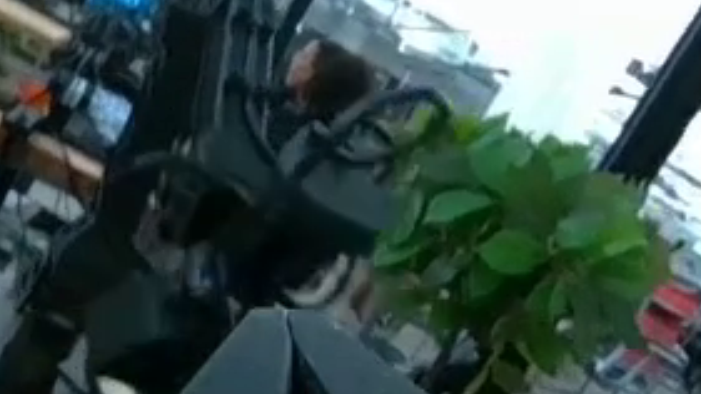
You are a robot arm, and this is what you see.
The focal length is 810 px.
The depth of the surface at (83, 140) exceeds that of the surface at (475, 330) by 122.3 cm.
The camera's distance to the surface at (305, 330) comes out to 9.6 cm.
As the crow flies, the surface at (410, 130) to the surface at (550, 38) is 425.4 cm.
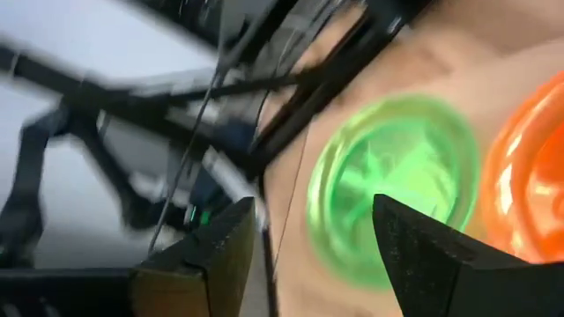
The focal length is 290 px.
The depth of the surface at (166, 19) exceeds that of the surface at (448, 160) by 256.7 cm.
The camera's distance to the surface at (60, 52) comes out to 225.0 cm.
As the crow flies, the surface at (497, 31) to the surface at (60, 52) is 291.5 cm.
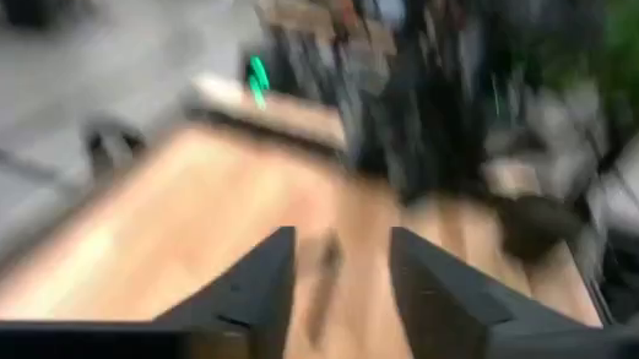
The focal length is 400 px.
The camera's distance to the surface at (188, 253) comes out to 52.2 cm.
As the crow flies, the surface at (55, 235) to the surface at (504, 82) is 54.5 cm.
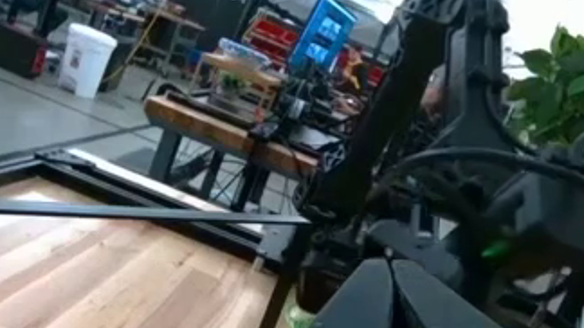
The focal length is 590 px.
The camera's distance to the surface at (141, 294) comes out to 58.7 cm.
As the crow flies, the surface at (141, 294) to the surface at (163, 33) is 505.3 cm.
